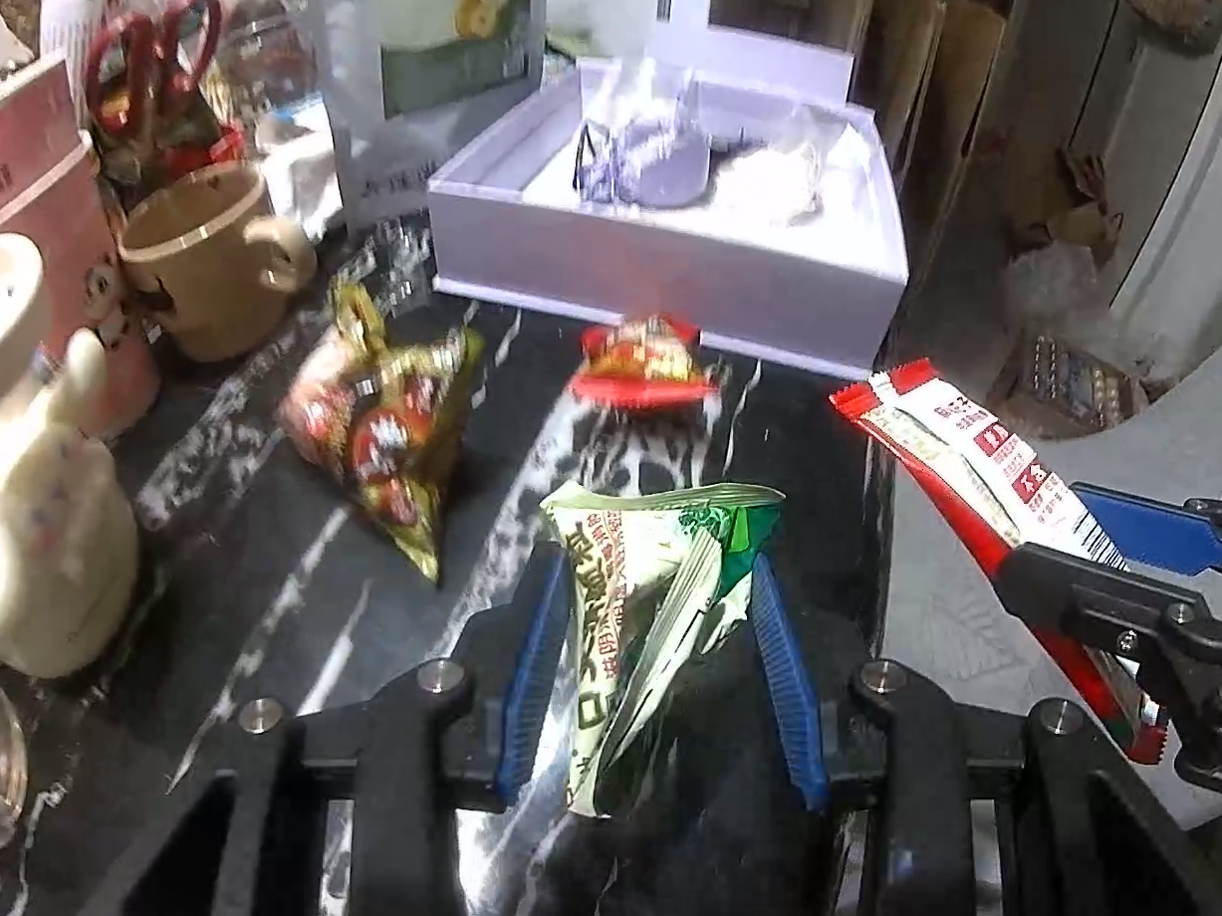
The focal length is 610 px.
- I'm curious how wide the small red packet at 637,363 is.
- 4.7 centimetres.
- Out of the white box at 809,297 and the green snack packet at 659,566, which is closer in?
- The green snack packet.
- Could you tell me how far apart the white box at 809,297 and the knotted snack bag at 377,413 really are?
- 17.6 centimetres.
